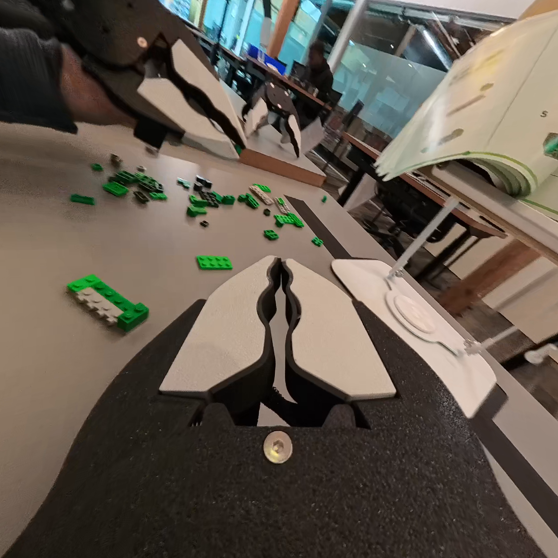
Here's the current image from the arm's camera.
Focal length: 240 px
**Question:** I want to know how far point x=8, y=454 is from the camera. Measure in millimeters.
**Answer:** ~100mm

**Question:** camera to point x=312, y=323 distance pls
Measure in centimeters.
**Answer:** ~8.5cm

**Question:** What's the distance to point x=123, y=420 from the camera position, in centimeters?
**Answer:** ~5.7cm

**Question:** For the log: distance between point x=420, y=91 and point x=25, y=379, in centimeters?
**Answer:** ~508.2cm

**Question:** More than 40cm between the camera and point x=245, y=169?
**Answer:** yes

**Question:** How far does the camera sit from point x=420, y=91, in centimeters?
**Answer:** ~365.0cm

